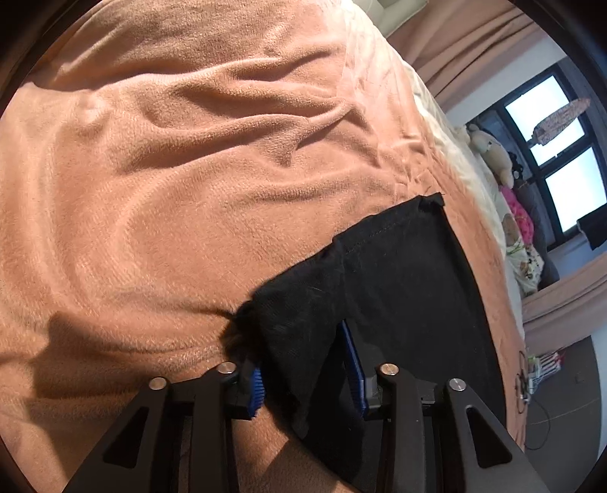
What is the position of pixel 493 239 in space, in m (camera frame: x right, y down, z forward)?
(0.527, -0.063, 0.487)

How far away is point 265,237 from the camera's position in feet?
0.361

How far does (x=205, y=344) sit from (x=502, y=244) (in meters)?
0.792

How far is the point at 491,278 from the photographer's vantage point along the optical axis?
1.287ft

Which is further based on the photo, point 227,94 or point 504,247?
point 504,247

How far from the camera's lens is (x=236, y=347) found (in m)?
0.088

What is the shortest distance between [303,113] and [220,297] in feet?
0.426

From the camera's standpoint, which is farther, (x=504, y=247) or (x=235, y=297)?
(x=504, y=247)

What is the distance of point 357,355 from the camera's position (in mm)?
82

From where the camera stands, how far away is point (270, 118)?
0.122 metres

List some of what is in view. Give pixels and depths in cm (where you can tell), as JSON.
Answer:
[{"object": "peach fleece blanket", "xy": [182, 178], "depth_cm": 9.6}, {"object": "window", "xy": [550, 152]}]

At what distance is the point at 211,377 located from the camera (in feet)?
0.220

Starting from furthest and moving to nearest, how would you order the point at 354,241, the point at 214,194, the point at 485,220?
the point at 485,220 > the point at 354,241 > the point at 214,194

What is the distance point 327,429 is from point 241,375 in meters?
0.057

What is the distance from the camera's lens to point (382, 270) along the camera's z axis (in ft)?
0.467

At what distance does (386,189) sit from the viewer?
0.190 m

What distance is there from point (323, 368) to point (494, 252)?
2.063 feet

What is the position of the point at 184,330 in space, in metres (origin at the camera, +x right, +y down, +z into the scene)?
(-0.044, 0.026, 0.076)
